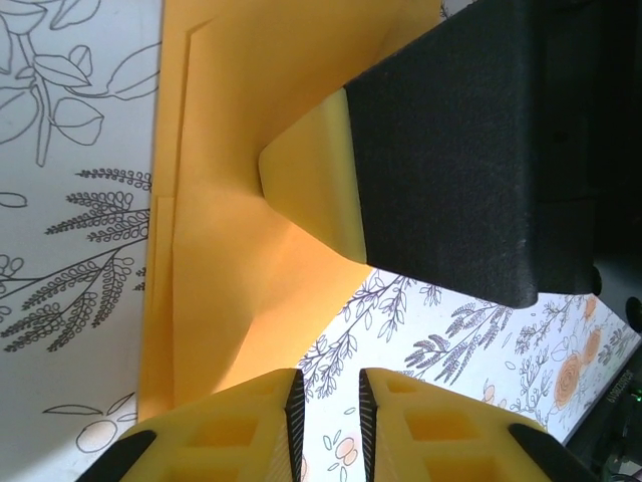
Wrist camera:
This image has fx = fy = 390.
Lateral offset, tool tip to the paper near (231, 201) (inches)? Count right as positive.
-1.1

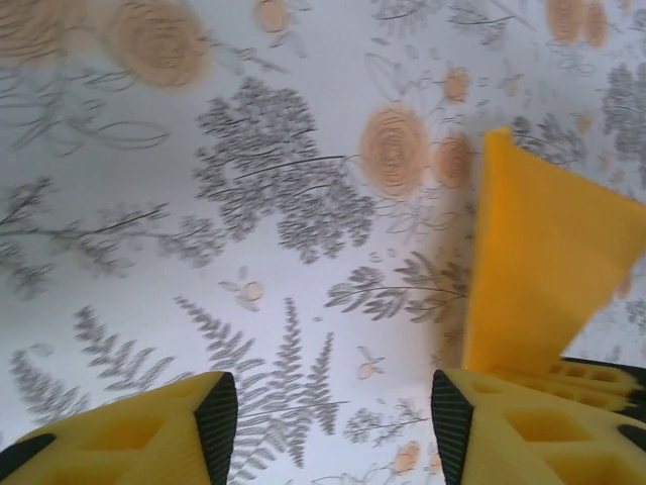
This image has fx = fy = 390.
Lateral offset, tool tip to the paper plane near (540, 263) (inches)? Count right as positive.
3.8

